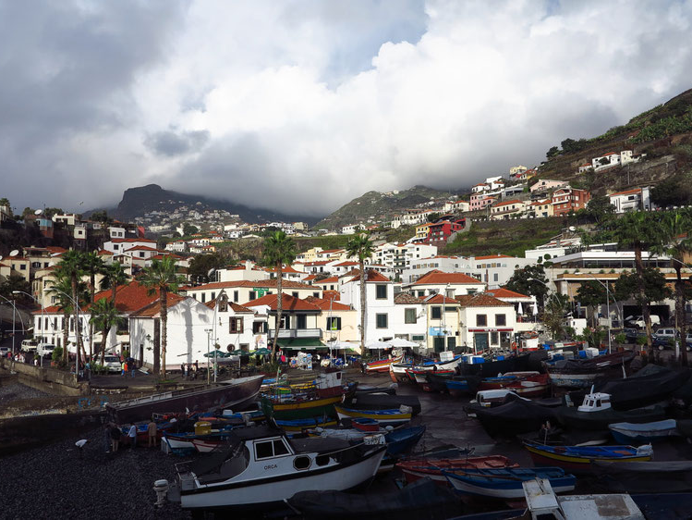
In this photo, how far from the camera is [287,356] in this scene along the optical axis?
59479 mm

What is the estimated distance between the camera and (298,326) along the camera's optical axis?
6079 cm

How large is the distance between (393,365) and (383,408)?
1887 centimetres

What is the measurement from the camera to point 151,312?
50310mm

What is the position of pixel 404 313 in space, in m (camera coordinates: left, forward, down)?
(-6.77, 63.37, 6.22)

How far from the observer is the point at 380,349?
61.3 metres

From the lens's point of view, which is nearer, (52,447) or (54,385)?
(52,447)

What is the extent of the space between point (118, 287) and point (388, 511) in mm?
62233

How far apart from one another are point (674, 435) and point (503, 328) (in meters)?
39.0

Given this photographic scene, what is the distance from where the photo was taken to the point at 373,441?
22.7 meters

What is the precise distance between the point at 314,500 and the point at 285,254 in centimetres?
4043

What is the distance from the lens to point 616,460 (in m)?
20.0

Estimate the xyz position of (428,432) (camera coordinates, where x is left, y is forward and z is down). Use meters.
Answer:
(-4.59, 30.45, 9.66)

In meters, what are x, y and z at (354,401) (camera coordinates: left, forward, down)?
(-0.50, 33.11, 8.62)

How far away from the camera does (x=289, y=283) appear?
7109 centimetres

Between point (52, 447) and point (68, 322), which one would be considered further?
point (68, 322)

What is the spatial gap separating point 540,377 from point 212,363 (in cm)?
2812

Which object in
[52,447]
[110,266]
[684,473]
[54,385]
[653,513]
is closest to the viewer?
[653,513]

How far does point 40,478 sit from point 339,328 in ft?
133

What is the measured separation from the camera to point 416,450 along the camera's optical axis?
26.3m

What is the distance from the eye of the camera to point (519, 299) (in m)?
71.1

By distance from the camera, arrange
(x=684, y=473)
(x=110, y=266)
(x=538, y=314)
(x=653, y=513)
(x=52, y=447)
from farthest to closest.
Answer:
(x=538, y=314), (x=110, y=266), (x=52, y=447), (x=684, y=473), (x=653, y=513)

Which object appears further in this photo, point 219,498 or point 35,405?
point 35,405
